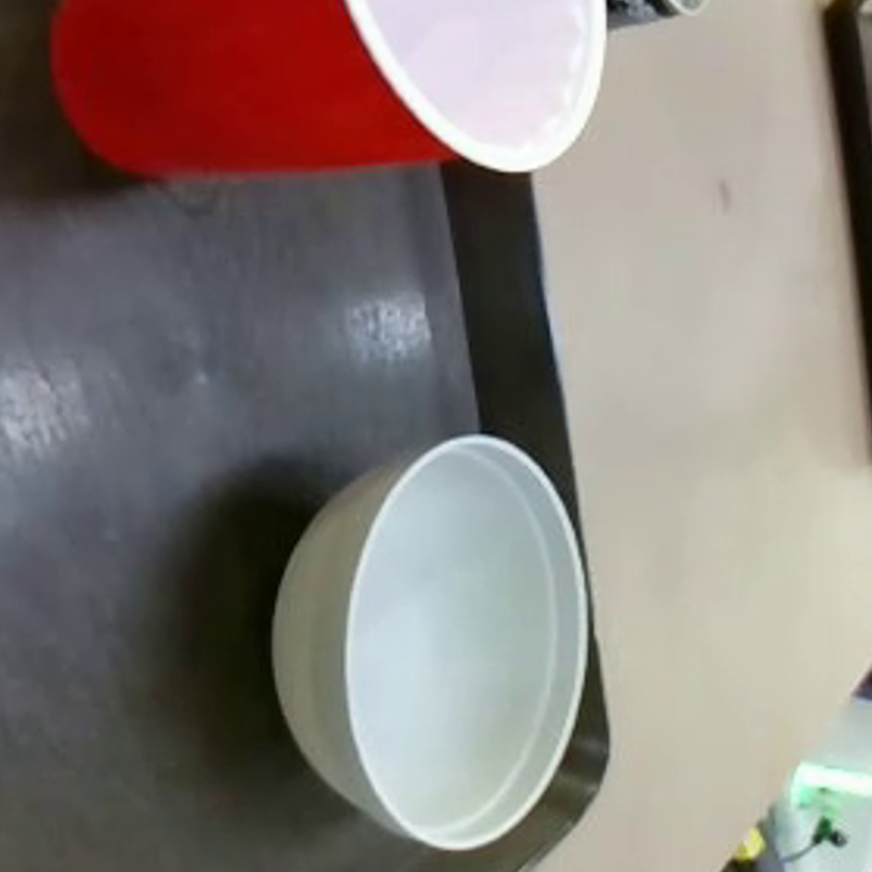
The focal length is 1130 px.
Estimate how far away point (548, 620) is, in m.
0.357
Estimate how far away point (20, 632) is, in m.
0.238
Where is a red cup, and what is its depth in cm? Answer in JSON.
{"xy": [226, 35], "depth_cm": 20.1}
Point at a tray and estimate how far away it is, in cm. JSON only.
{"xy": [26, 404], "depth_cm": 24.1}
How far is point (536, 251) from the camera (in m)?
0.387
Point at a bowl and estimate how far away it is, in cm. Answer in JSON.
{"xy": [429, 623], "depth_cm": 35.2}
